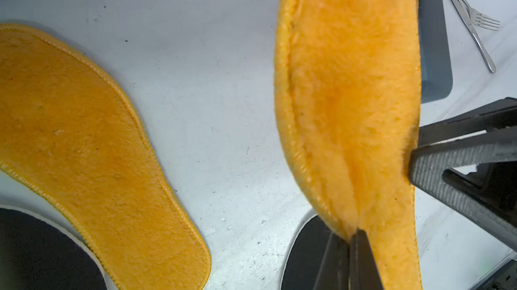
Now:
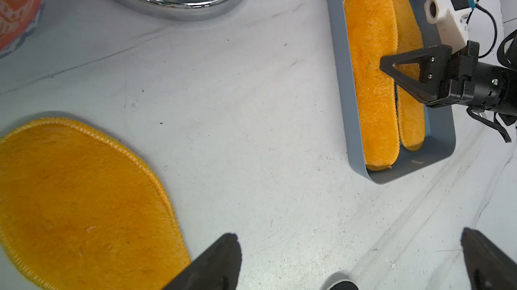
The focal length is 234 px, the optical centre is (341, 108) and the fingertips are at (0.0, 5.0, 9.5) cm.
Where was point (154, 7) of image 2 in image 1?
out of view
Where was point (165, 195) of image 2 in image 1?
[132, 109]
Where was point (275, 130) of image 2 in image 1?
[248, 58]
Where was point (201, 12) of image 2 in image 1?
out of view
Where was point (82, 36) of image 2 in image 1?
out of view
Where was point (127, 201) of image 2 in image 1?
[93, 110]
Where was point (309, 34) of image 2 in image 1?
out of view
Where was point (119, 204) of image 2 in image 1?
[86, 112]
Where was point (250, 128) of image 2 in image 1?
[221, 54]
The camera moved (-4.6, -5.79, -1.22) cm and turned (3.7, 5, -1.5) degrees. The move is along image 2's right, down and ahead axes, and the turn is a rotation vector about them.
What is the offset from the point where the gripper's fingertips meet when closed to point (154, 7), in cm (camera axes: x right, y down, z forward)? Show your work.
Match in image 1: out of view, so can't triangulate
Depth by eye ~ 18.6 cm
Right of the camera ~ -15.0 cm
Down from the camera ~ -7.6 cm
Offset = (right, down, depth) - fingertips = (-15.0, -7.6, 18.6) - (0.0, 5.0, 9.5) = (-15.0, -12.6, 9.1) cm
Would closing now pinch that exact spot? no
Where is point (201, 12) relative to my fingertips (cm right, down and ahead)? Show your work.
Match in image 1: out of view, so can't triangulate
Depth by eye ~ 21.0 cm
Right of the camera ~ -12.7 cm
Down from the camera ~ -8.1 cm
Offset = (right, down, depth) - fingertips = (-12.7, -8.1, 21.0) - (0.0, 5.0, 9.5) = (-12.7, -13.1, 11.5) cm
Would closing now pinch that exact spot? no
